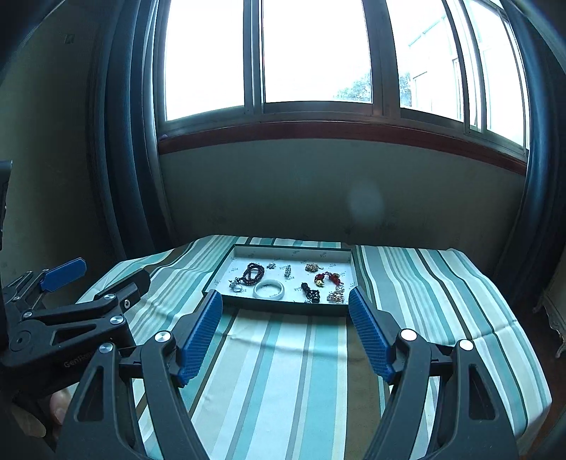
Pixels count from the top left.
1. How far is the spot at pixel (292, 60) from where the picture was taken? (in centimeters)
72.5
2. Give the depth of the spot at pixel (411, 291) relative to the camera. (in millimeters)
430
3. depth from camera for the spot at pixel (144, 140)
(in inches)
29.0
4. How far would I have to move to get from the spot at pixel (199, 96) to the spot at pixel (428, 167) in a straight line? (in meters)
1.082
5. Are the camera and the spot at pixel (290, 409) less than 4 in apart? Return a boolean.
False
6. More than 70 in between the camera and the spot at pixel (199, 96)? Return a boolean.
False
